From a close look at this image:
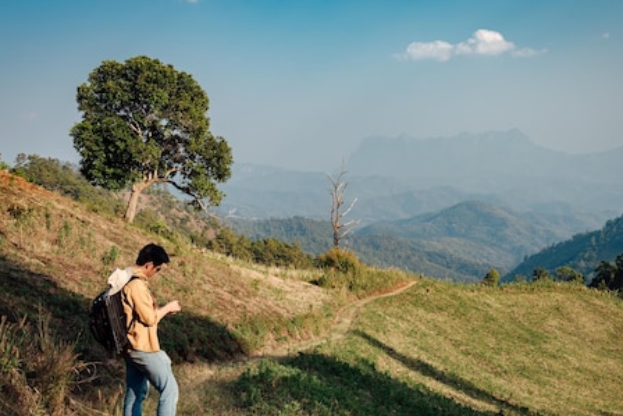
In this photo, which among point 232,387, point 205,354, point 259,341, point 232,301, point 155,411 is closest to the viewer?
point 155,411

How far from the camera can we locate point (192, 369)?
1061cm

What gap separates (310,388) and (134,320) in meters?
4.65

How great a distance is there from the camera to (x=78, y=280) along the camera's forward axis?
41.5 feet

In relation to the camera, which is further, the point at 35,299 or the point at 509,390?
the point at 509,390

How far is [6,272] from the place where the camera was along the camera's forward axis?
36.2 ft

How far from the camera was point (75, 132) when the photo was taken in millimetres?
32079

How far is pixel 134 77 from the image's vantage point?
34219mm

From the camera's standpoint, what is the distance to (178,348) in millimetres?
11165

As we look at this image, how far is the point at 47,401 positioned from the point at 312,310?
13.3 meters

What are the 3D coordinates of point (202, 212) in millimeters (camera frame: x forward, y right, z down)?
(34520, -8196, 356)

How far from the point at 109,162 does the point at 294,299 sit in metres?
20.5

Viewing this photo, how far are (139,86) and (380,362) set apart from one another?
27.7 meters

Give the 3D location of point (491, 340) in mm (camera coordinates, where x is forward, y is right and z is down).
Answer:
(21363, 8717, 6406)

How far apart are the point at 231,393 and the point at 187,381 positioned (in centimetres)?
141

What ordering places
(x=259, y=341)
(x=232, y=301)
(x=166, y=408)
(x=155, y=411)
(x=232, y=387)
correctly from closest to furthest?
(x=166, y=408)
(x=155, y=411)
(x=232, y=387)
(x=259, y=341)
(x=232, y=301)

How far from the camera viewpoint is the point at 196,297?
1548 centimetres

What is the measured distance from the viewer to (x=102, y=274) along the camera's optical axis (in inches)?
545

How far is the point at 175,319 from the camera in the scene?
1277 centimetres

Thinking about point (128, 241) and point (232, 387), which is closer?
point (232, 387)

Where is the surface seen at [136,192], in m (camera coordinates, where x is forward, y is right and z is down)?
(33.53, -12.65, -1.07)

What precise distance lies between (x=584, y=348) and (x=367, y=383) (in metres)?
17.7

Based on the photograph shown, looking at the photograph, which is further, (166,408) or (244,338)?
(244,338)
